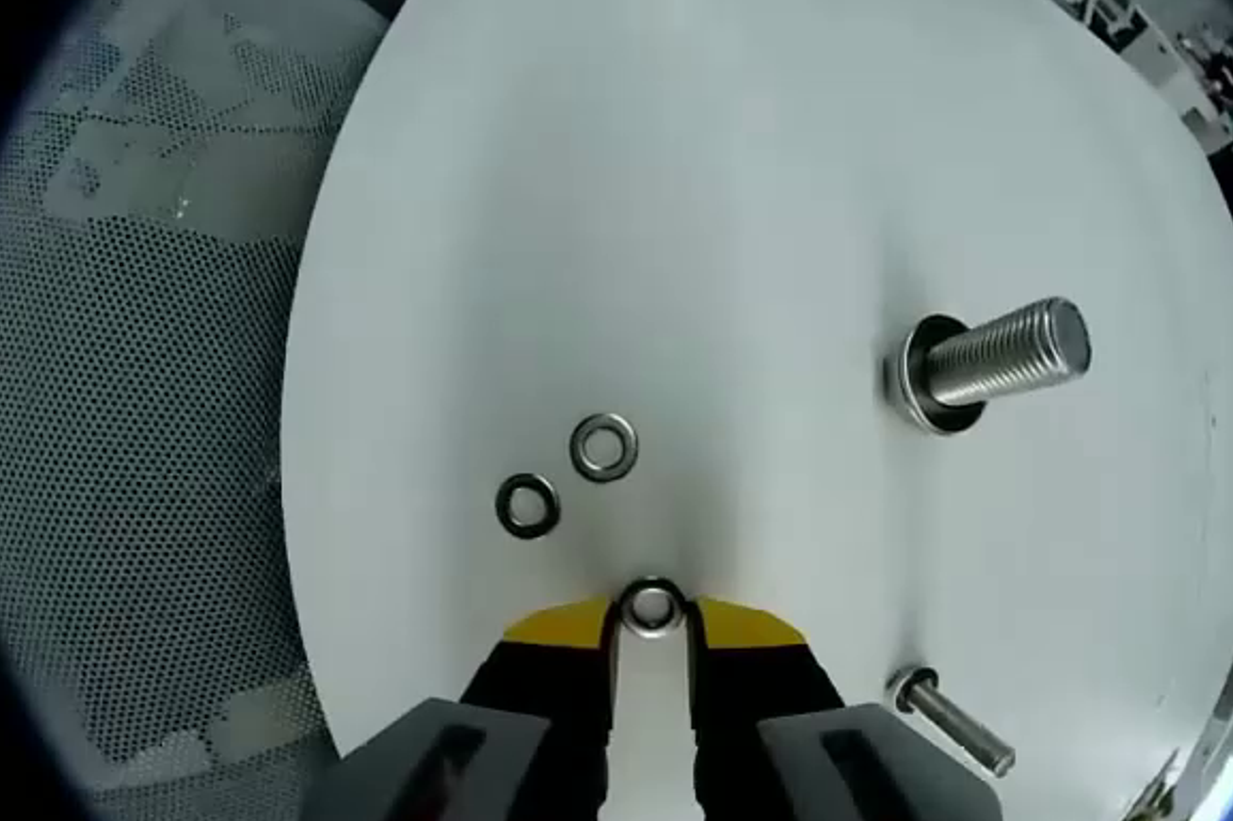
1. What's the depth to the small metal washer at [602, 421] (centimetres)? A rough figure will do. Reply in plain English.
From the viewpoint of this photo, the small metal washer at [602, 421] is 13 cm away.
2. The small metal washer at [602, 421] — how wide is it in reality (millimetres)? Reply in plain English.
To fit around the small metal washer at [602, 421], the fingers should spread 19 mm.
